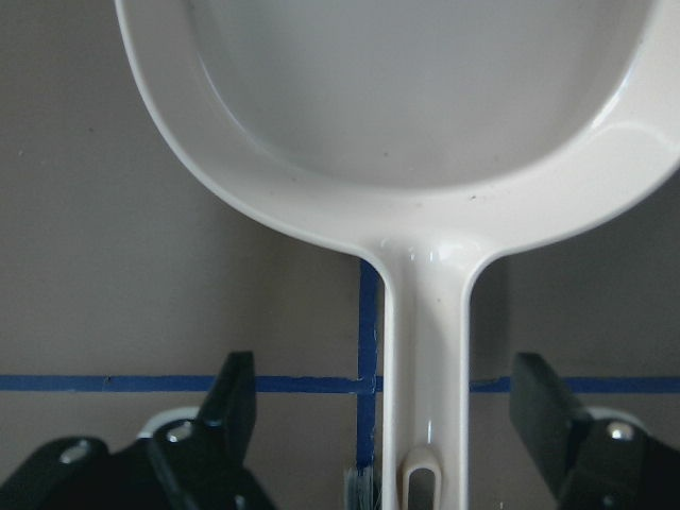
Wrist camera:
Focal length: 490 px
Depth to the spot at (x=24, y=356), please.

247 millimetres

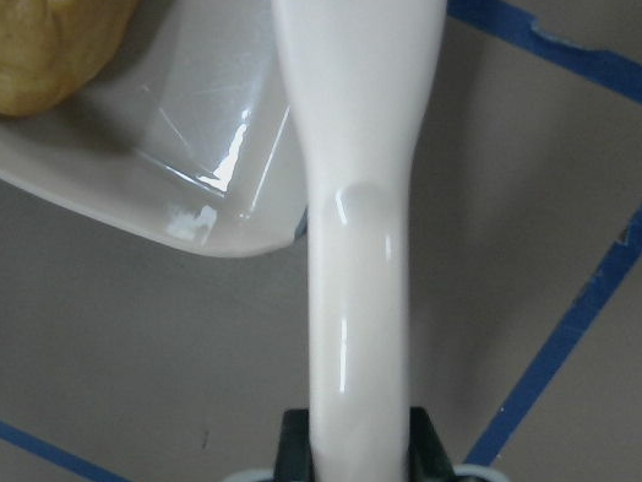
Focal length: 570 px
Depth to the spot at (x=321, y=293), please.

131 millimetres

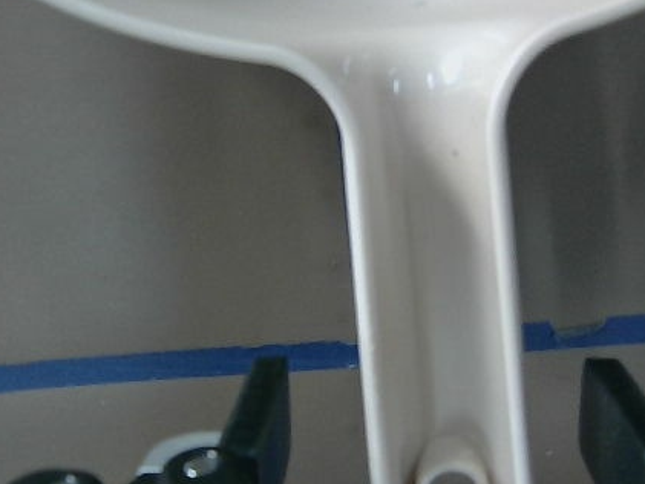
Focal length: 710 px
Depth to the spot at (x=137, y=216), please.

207 millimetres

